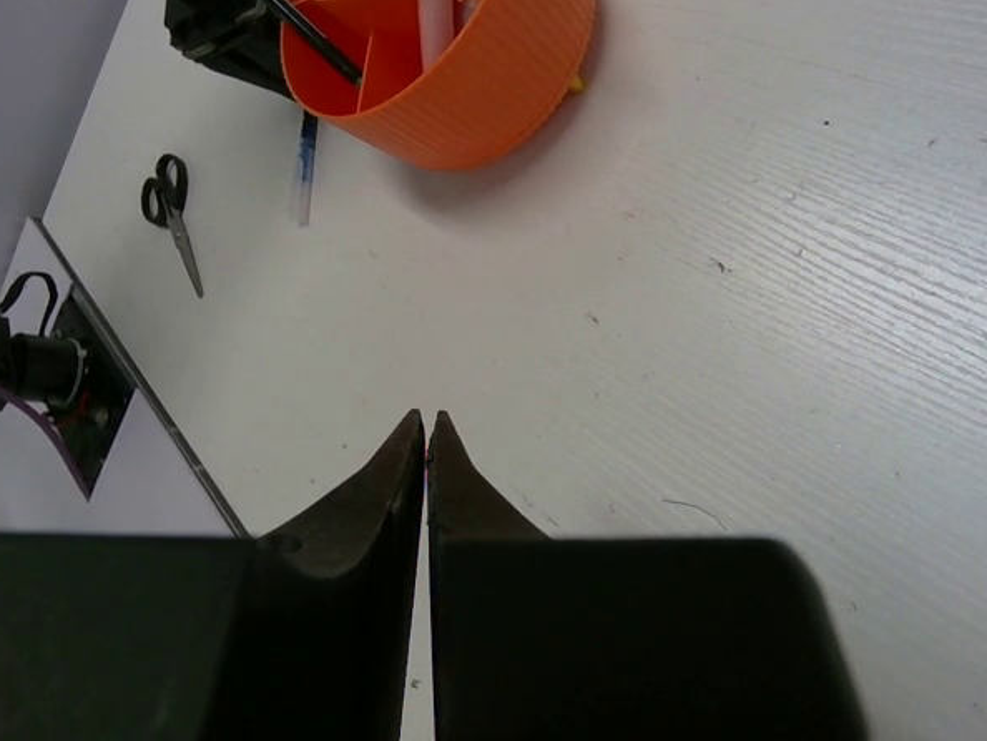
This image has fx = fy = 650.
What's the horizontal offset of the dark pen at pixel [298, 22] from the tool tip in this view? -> 3.0in left
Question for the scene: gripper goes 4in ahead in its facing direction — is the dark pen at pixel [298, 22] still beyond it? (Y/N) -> Y
